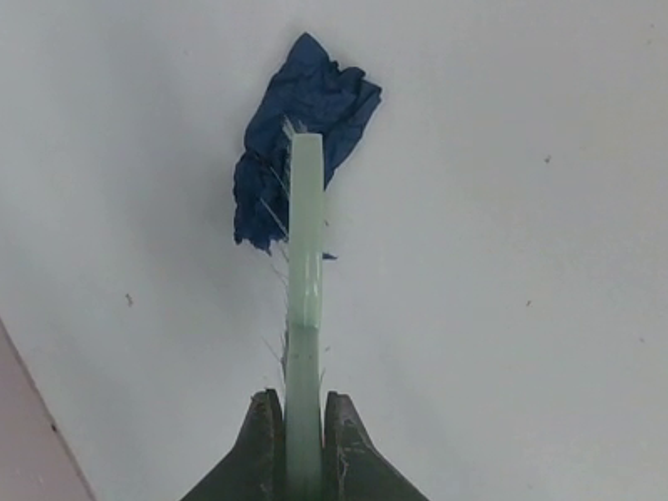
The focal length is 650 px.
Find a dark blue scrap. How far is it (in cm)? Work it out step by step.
Position in the image: (324, 99)
Endpoints: (234, 235), (341, 70)
Apparent size = √((341 − 234)² + (235 − 70)²) = 197 px
True size ≈ 10.4 cm
Depth = focal length × true size ÷ apparent size = 650 × 10.4 ÷ 197 = 34.3 cm
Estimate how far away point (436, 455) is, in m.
0.366
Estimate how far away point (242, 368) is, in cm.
39.8
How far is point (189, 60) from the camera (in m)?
0.371
